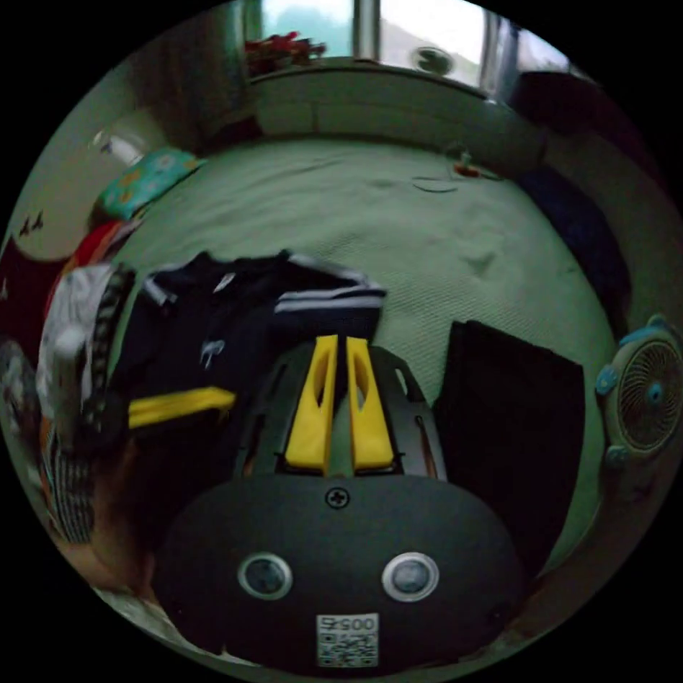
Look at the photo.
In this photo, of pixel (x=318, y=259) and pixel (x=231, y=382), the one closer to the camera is pixel (x=231, y=382).
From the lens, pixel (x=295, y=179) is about 20.3 inches away.
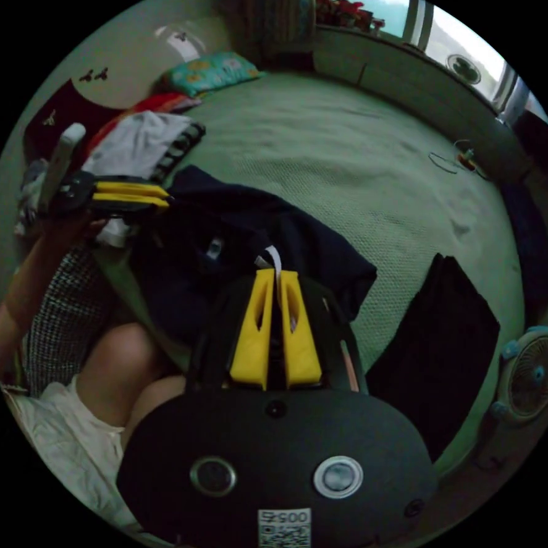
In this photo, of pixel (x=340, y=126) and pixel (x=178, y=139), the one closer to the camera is pixel (x=178, y=139).
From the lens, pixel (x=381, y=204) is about 12.9 inches away.
